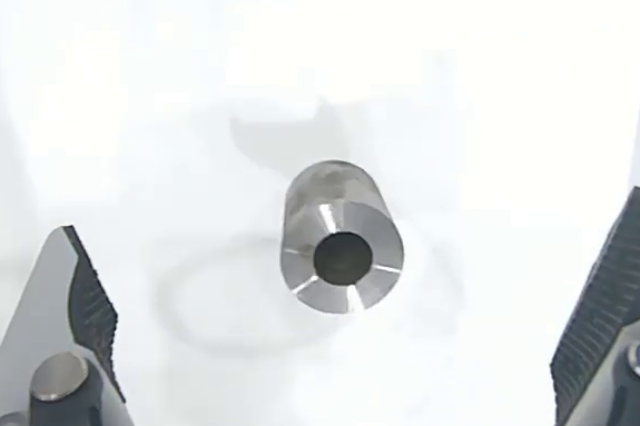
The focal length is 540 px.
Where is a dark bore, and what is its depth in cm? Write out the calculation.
Location: (342, 254)
Edge pixels: (314, 259), (373, 259)
Apparent size = 373 − 314 = 59 px
Actual size ≈ 1.7 cm
Depth = focal length × actual size ÷ apparent size = 540 × 1.7 ÷ 59 = 15.6 cm
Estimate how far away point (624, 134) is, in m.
0.210
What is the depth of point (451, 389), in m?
0.239
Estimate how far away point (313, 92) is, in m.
0.193
